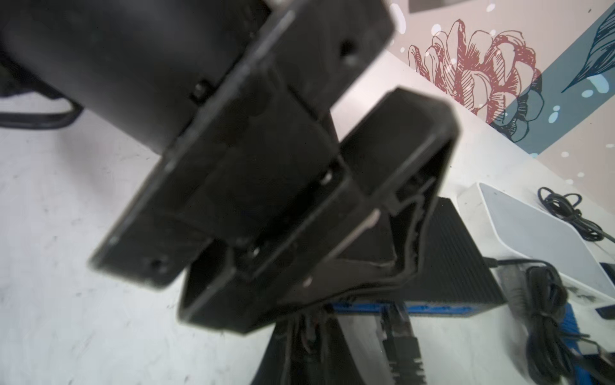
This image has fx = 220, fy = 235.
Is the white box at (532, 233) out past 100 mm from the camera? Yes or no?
yes
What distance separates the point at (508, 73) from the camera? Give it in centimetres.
37.3 cm
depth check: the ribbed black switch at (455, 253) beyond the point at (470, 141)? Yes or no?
no
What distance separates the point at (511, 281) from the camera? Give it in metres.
0.150 m
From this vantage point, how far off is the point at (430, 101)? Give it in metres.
0.048 m
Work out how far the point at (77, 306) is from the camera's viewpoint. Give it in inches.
3.3 in
